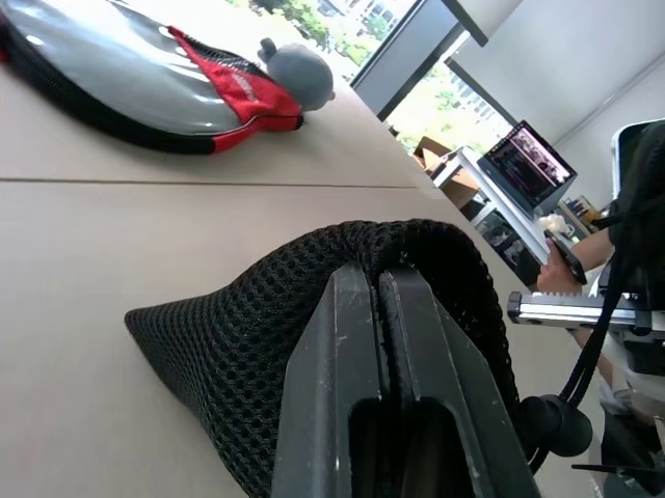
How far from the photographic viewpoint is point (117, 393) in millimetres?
156

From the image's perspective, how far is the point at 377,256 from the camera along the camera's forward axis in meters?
0.091

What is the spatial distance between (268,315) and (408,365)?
0.187 feet

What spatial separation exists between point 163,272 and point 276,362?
13.1cm

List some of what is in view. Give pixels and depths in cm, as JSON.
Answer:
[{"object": "black drawstring pouch", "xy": [272, 317], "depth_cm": 11.0}]

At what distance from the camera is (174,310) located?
149 mm

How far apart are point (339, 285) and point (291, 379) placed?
0.021 metres

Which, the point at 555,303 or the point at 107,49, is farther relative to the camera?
the point at 107,49

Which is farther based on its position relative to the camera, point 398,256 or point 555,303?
point 555,303

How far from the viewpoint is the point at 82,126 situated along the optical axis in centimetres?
25.1

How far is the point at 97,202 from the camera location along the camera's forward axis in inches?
8.52

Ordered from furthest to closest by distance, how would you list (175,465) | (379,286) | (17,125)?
(17,125) > (175,465) > (379,286)

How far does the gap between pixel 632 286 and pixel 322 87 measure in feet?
1.326

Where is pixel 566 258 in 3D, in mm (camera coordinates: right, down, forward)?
(521, 18, 906)

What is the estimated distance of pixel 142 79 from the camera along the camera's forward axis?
302mm

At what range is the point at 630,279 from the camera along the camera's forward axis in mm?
161

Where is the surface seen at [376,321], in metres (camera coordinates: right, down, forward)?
(0.008, 0.012, 0.071)

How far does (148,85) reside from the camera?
0.989 feet
